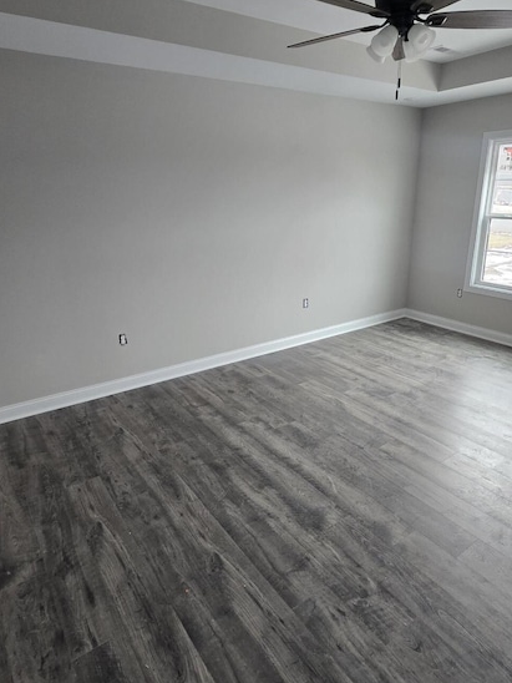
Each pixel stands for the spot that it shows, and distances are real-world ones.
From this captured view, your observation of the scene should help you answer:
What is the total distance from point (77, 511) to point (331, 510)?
1.38 m

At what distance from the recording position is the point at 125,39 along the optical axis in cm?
280

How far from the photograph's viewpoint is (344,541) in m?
2.23

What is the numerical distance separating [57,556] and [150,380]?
1998mm

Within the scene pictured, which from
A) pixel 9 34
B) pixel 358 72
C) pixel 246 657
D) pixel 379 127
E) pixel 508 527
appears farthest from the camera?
pixel 379 127

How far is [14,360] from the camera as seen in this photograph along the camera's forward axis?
3.43m

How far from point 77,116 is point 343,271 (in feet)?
10.4

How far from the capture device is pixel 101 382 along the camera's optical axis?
3849 mm

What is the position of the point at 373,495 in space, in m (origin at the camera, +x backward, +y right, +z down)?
(-2.55, 0.67, 0.87)

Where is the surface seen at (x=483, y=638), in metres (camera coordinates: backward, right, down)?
(-1.73, 0.89, 1.15)

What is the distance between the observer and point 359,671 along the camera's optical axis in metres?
1.63

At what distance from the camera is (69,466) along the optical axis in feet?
9.51

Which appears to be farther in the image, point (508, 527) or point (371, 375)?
point (371, 375)

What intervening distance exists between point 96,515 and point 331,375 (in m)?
2.42

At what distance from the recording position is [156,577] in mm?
2061

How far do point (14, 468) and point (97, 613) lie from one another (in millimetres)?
1375

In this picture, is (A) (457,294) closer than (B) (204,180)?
No

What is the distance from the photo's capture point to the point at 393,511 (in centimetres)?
242

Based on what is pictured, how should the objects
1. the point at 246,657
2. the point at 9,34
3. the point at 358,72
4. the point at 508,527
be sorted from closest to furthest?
the point at 246,657, the point at 508,527, the point at 9,34, the point at 358,72

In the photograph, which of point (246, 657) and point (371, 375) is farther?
point (371, 375)

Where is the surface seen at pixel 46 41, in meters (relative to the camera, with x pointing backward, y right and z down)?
(-2.84, -1.32, -1.90)

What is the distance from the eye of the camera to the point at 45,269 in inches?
134

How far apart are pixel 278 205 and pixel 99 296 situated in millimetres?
1965
